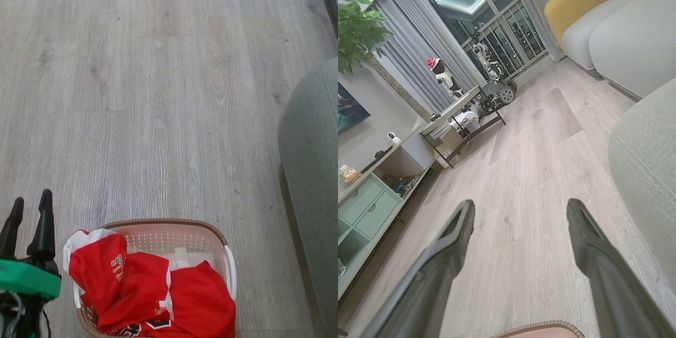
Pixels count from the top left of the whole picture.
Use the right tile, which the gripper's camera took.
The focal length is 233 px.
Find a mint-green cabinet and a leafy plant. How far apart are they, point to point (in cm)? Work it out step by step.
Mint-green cabinet: pixel (359, 209), depth ≈ 156.0 cm
Leafy plant: pixel (343, 28), depth ≈ 261.9 cm
Gap across the image ≈ 211.9 cm
Depth gap = 261.9 - 156.0 = 105.9 cm
Distance = sqrt(gap across the image^2 + depth gap^2) = sqrt(211.9^2 + 105.9^2) = 236.9 cm
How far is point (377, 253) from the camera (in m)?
1.85
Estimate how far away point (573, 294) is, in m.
0.62
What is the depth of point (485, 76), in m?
3.64
